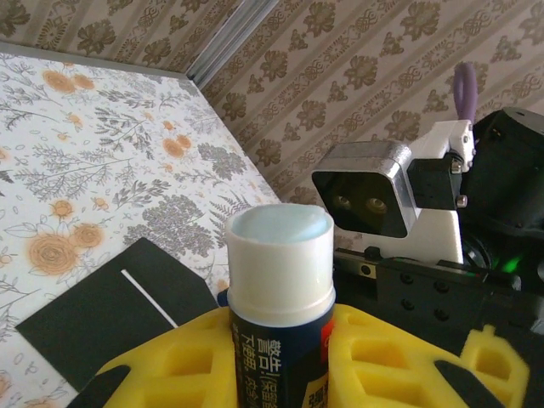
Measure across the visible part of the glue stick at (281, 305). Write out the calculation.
True size ≈ 2.2 cm
Opposite edges: (230, 307), (332, 305)
Size in the image = √((332 − 230)² + (307 − 305)²) = 102 px
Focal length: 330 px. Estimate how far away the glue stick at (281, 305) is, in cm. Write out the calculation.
Depth = focal length × true size / size in the image = 330 × 2.2 / 102 = 7.1 cm
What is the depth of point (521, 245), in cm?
20.0
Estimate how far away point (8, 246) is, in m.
0.296
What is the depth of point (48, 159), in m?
0.376
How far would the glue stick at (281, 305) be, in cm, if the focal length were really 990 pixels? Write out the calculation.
Depth = focal length × true size / size in the image = 990 × 2.2 / 102 = 21.4 cm
